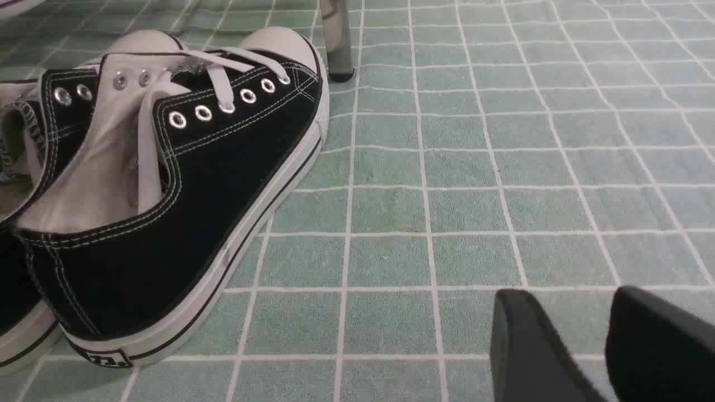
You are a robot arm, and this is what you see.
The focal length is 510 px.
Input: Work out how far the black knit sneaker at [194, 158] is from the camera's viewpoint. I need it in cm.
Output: Depth: 27.2cm.
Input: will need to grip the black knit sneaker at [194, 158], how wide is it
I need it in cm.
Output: 10.2cm
